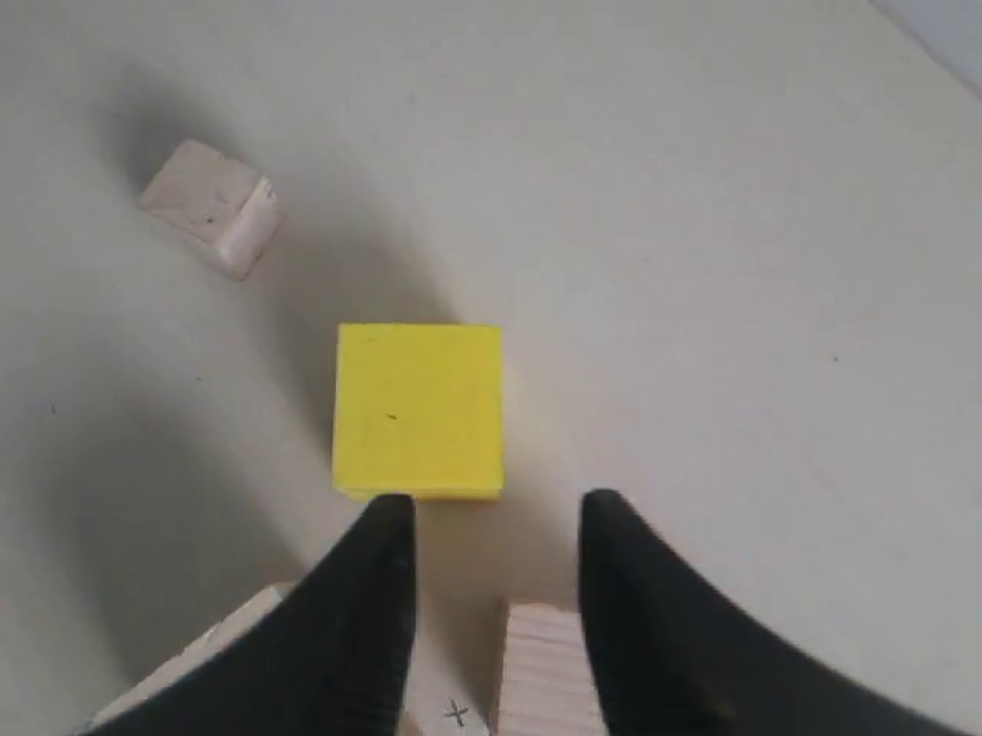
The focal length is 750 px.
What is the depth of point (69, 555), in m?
0.312
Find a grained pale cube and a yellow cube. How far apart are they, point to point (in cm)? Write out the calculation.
Grained pale cube: at (206, 192), depth ≈ 32.4 cm
Yellow cube: at (418, 407), depth ≈ 27.1 cm
Difference in the image plane ≈ 12.9 cm
Depth difference = 32.4 - 27.1 = 5.3 cm
Straight-line distance = √(difference in the image plane² + depth difference²) = √(12.9² + 5.3²) = 13.9 cm
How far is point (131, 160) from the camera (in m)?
0.373
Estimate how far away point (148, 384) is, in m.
0.337
